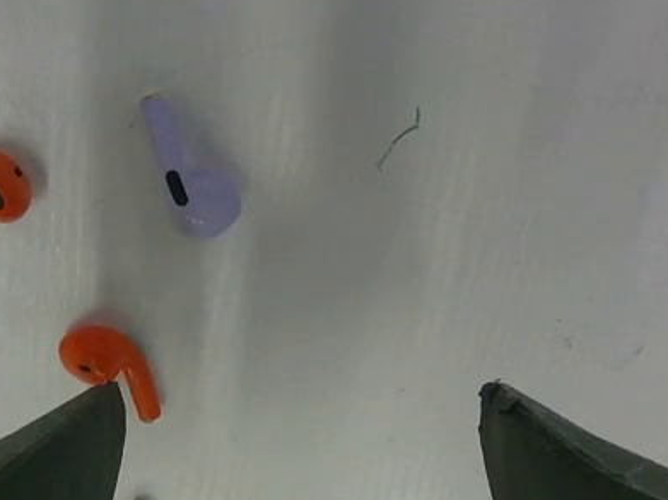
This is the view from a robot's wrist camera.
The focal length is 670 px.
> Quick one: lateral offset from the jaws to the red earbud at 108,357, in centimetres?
4.7 centimetres left.
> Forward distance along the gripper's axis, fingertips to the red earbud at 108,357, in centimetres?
Looks like 1.4 centimetres.
